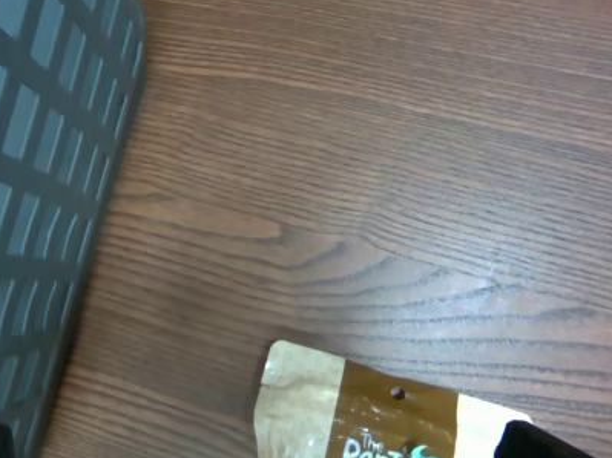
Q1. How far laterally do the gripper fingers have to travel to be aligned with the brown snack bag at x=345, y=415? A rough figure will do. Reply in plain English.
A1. 0.05 m to the right or so.

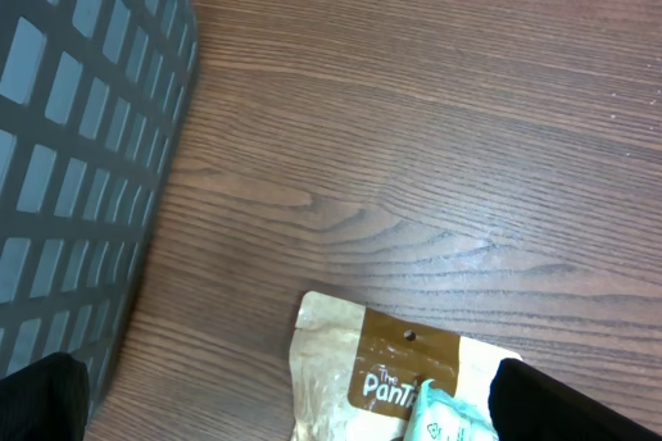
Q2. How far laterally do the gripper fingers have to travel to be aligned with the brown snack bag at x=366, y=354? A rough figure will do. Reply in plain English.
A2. 0.05 m to the right or so.

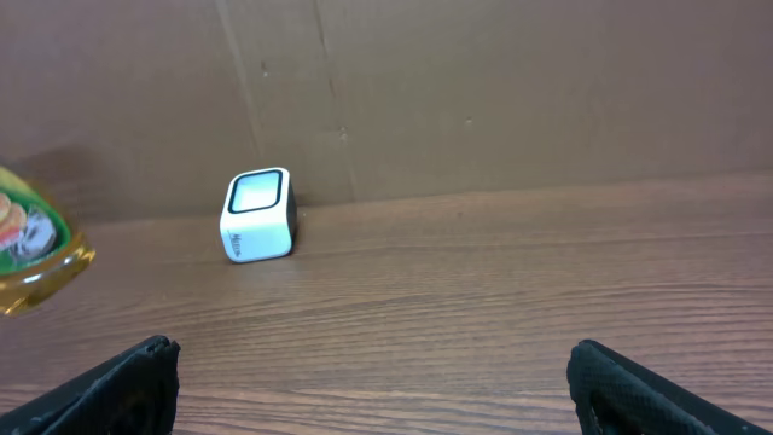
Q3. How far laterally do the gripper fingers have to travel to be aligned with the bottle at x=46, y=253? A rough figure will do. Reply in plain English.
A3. 0.20 m to the left or so.

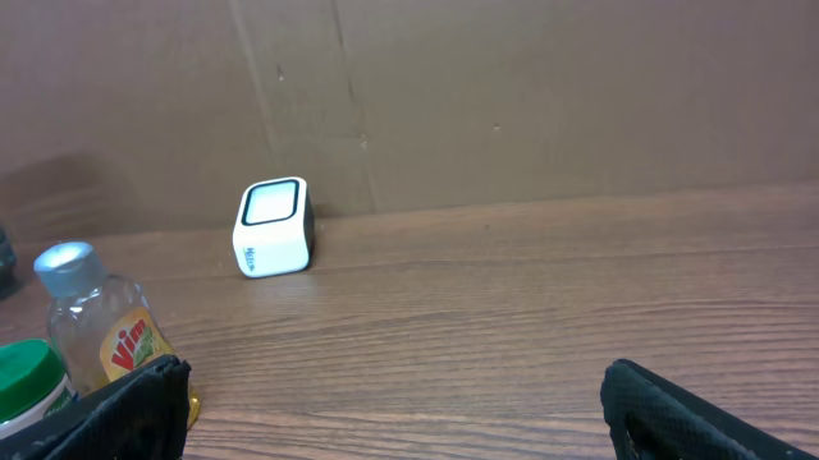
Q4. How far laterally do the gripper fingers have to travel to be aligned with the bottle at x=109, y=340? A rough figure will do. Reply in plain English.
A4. 0.19 m to the left or so.

